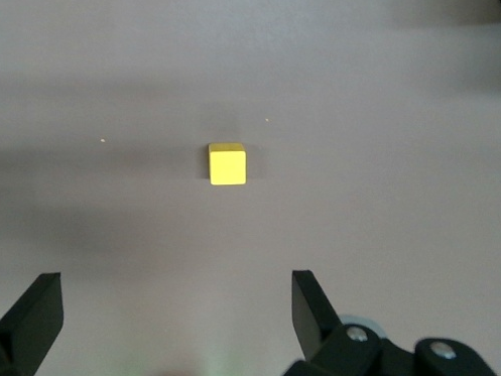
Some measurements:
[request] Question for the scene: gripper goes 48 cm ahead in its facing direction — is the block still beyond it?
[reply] no
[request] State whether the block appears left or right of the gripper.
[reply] right
